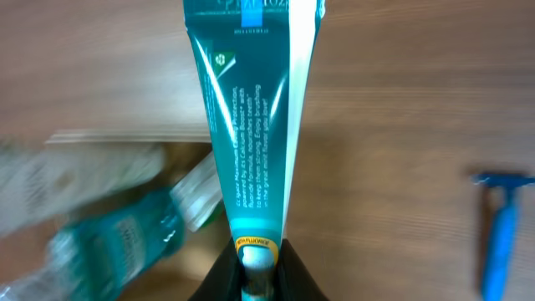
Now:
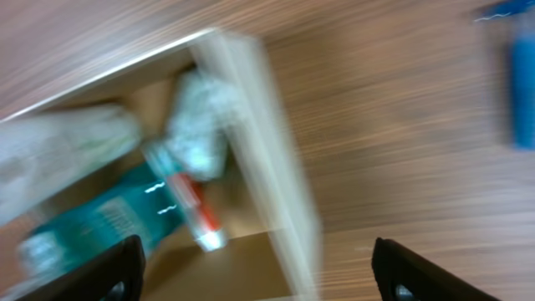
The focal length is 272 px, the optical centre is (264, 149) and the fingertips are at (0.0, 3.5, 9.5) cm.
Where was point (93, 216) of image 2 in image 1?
[110, 230]
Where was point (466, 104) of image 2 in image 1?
[448, 242]
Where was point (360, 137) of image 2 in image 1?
[345, 237]
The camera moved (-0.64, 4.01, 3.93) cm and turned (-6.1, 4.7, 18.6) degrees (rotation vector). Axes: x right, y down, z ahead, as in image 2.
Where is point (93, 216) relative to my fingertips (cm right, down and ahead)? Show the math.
Same point in image 1: (110, 230)
Lens distortion: small
Corrected for the turn = (110, 230) rotated by (6.1, -4.7, -18.6) degrees = (116, 251)
Parallax in y = 251 − 216 = 35 px
Pixels from centre = 251 − 149 = 102 px
Depth = (focal length × move down − pixels from centre × move ahead) / parallax = (272 × 4.01 − 102 × 3.93) / 35 = (1090.72 − 400.86) / 35 = 689.86 / 35 = 19.7 cm
Right of the camera ≈ -12.6 cm
Down from the camera ≈ 4.9 cm
From the fingertips = (right, down, depth) − fingertips = (-12.6, 4.9, 19.7) − (0.0, 3.5, 9.5) = (-12.6, 1.4, 10.2) cm
Between the fingers? no
